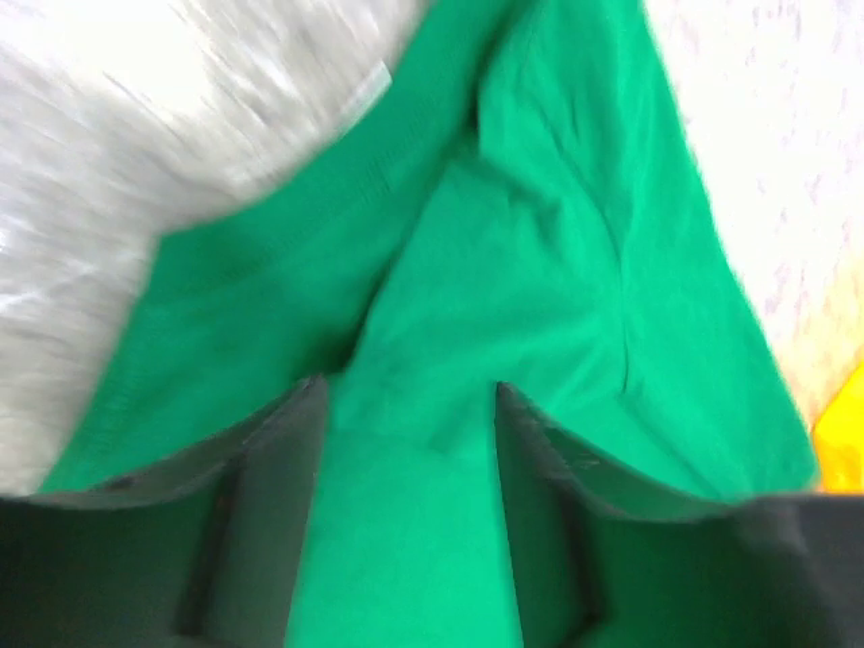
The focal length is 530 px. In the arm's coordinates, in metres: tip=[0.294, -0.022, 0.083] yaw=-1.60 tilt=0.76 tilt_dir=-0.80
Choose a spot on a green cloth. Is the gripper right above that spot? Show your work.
Green cloth: pixel (508, 226)
Spot straight below the gripper: (316, 317)
Error right in the image ≈ 0.089 m
Error up in the image ≈ 0.029 m
Image right, in the arm's axes = (cos(yaw), sin(yaw)) = (cos(-1.60), sin(-1.60)) = (-0.029, -1.000)
Image up, in the arm's axes = (-sin(yaw), cos(yaw)) = (1.000, -0.029)
Move = error right · image right + error up · image up = 0.089 · (-0.029, -1.000) + 0.029 · (1.000, -0.029) = (0.026, -0.090) m
Goal = tip + move = (0.294, -0.022) + (0.026, -0.090) = (0.320, -0.112) m
Distance to move = √(0.026² + (-0.090)²) = 0.094 m
Lined up (within 0.02 m)? 0.094 ≥ 0.02, so no
